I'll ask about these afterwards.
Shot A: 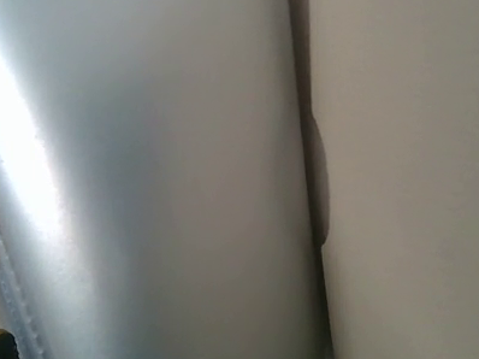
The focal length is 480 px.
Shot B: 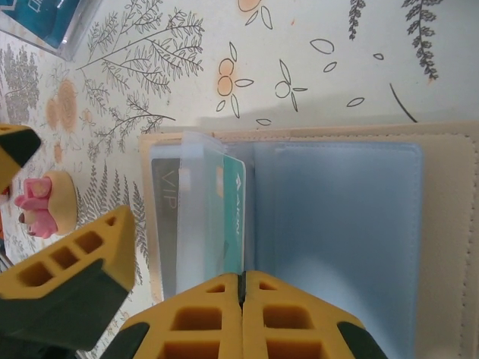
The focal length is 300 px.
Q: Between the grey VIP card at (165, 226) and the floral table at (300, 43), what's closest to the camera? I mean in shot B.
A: The floral table sits closer.
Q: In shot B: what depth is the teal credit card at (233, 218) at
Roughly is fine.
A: 12 cm from the camera.
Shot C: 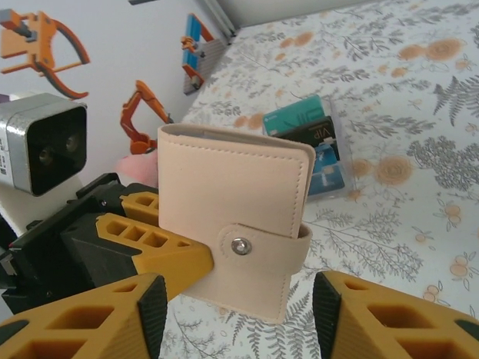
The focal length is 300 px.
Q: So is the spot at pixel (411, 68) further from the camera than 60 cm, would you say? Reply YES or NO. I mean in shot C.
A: NO.
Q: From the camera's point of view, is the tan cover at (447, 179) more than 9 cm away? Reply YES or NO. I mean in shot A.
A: NO.
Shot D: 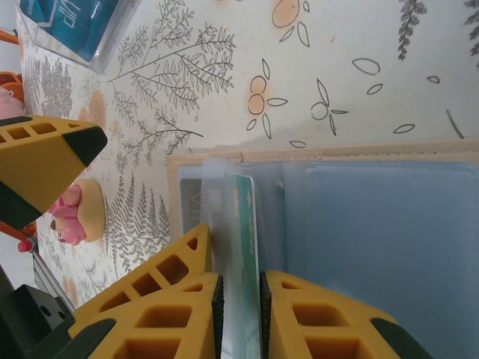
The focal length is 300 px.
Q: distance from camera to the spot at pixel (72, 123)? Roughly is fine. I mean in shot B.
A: I'd say 26 cm.
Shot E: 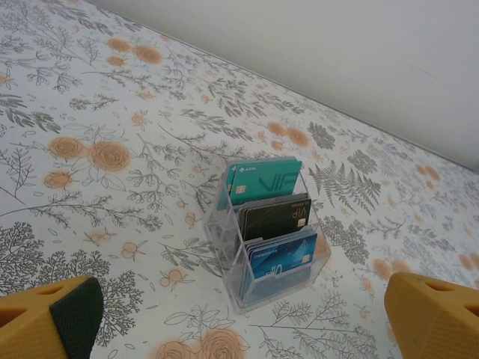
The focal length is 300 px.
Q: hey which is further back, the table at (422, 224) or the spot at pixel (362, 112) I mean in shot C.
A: The more distant is the spot at pixel (362, 112).
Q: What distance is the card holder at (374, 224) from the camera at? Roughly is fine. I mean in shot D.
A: Close to 10 cm.
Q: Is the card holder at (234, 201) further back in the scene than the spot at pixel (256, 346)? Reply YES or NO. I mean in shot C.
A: NO.
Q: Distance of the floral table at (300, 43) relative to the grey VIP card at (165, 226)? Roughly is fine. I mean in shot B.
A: I get 11 cm.
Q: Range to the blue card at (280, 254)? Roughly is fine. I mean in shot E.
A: About 28 cm from the camera.
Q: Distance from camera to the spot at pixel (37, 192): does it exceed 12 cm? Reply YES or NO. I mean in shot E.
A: YES.
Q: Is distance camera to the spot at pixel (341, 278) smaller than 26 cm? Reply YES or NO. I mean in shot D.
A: YES.
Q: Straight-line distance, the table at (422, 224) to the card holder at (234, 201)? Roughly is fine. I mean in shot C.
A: About 27 cm.
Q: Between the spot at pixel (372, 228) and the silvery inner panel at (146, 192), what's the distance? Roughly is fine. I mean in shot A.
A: 3 cm
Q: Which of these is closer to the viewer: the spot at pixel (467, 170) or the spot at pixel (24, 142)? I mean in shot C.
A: It looks like the spot at pixel (24, 142) is nearer.
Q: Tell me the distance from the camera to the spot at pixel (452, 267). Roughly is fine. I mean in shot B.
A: It's roughly 8 cm from the lens.
